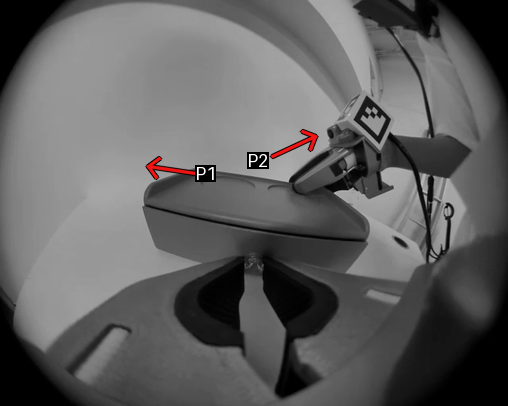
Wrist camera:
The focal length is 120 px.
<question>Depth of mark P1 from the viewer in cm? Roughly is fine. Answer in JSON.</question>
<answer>{"result_cm": 25}</answer>
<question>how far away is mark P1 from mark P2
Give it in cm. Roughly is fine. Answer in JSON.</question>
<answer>{"result_cm": 75}</answer>
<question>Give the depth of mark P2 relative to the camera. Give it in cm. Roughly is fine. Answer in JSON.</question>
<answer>{"result_cm": 58}</answer>
